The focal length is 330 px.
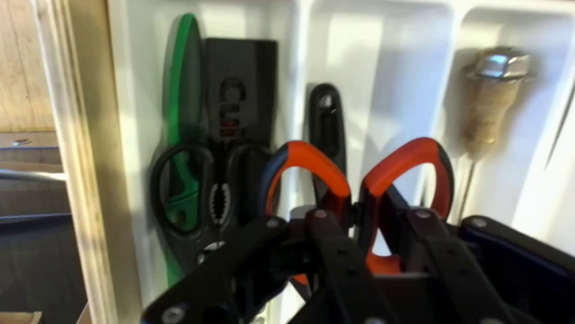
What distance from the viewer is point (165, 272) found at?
23.0cm

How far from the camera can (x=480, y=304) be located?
0.074m

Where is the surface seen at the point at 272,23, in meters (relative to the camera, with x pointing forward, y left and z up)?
(0.209, 0.011, 0.088)

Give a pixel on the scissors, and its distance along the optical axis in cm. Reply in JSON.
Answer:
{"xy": [393, 164], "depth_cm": 14.6}

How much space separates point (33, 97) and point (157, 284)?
0.893 m

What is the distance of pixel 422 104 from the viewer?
0.219 metres

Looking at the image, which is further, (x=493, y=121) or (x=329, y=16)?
(x=493, y=121)

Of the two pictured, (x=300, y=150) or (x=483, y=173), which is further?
(x=483, y=173)

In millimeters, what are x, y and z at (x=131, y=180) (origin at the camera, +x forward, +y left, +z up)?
(190, 91, -10)

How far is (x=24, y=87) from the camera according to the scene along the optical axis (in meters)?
0.846

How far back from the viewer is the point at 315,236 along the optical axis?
4.19 inches

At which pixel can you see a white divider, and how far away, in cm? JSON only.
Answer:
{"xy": [297, 103], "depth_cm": 19.4}

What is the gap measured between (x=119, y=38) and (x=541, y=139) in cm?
28.3

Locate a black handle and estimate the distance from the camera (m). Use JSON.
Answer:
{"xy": [330, 130], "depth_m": 0.233}

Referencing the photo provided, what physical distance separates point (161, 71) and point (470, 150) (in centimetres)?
23.3

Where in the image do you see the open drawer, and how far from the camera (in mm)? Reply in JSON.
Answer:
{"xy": [85, 180], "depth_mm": 146}

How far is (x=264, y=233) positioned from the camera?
11.3cm

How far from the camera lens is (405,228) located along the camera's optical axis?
0.128 metres

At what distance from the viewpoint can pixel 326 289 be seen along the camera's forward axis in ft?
0.279

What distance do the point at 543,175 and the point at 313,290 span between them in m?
0.300

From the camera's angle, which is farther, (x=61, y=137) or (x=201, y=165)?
(x=201, y=165)
